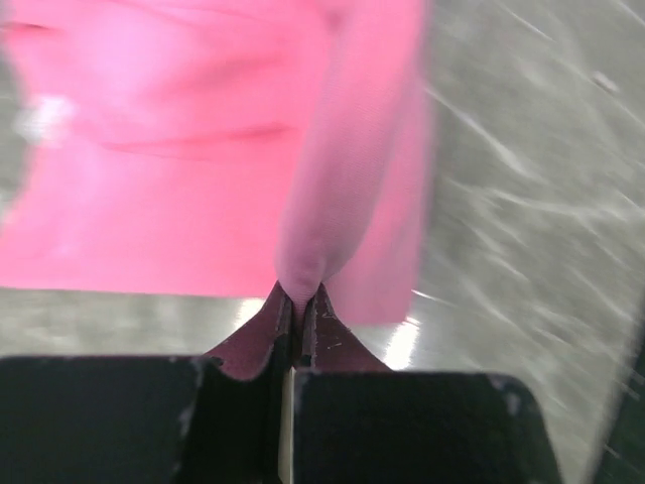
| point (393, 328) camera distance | 25.9 centimeters |
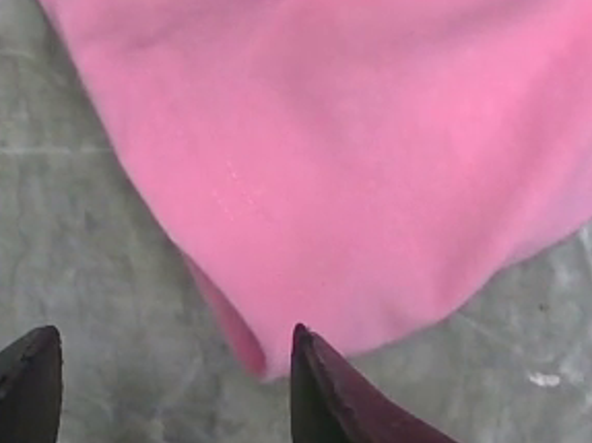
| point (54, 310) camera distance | 19.8 centimeters |
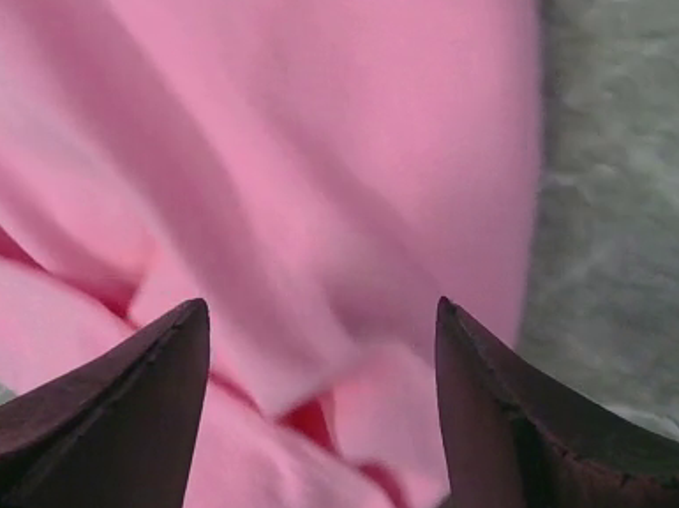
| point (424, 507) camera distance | 24.1 centimeters |
